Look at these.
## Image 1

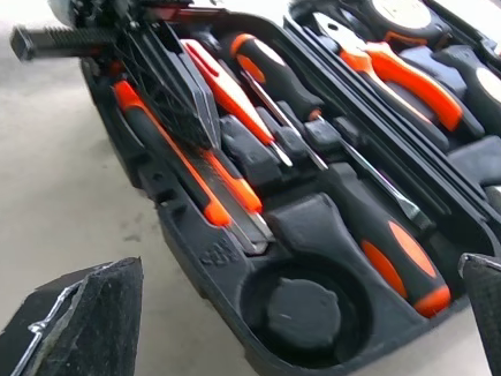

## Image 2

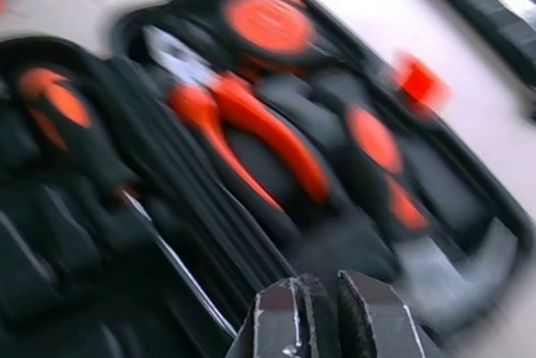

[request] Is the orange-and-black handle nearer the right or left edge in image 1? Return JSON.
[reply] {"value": "right"}
